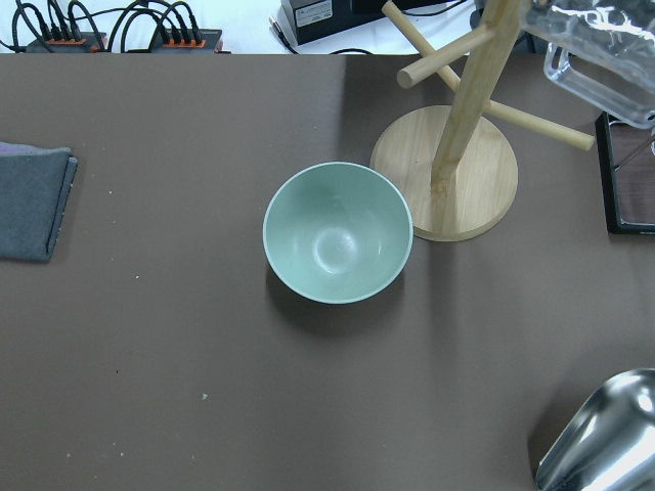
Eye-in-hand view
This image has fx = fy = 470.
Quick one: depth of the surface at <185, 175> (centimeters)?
It's 51.1 cm away.
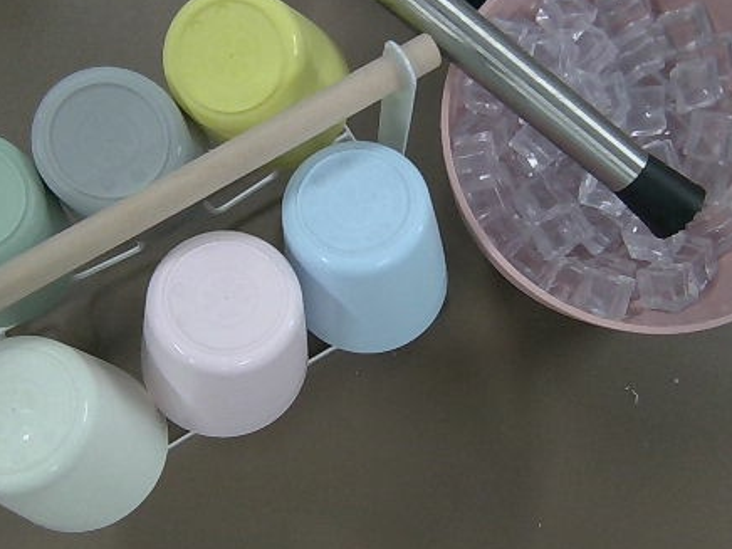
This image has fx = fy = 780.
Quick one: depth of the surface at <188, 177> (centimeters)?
It's 28.0 cm away.
